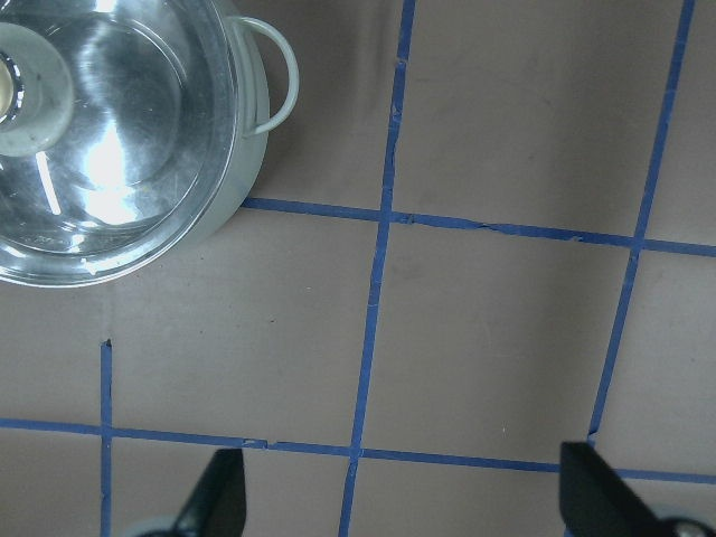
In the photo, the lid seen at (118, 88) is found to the left of the gripper.
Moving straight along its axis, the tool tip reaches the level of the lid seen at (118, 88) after 0.22 m.
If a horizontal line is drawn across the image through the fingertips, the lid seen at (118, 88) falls above it.
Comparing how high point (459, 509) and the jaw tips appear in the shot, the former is lower.
